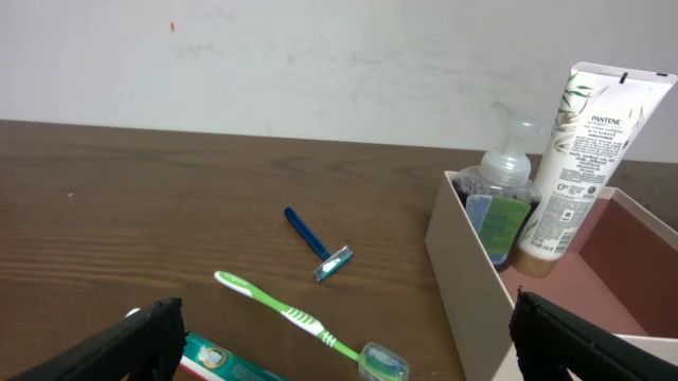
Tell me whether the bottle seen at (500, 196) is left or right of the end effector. Right, that's it.
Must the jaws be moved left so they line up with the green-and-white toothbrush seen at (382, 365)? no
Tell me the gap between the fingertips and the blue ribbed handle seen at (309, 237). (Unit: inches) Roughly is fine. About 11 inches from the blue ribbed handle seen at (309, 237).
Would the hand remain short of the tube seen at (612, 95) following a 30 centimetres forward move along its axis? no
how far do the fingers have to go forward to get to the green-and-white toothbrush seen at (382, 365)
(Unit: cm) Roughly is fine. That'd be 9 centimetres.
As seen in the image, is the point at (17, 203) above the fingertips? Yes.
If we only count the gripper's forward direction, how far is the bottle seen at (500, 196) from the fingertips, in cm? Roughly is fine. The bottle seen at (500, 196): 20 centimetres.
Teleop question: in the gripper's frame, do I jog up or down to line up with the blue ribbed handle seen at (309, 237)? In the tool frame, the vertical direction toward the blue ribbed handle seen at (309, 237) is down.
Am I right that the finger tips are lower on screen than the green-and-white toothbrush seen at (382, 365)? No.
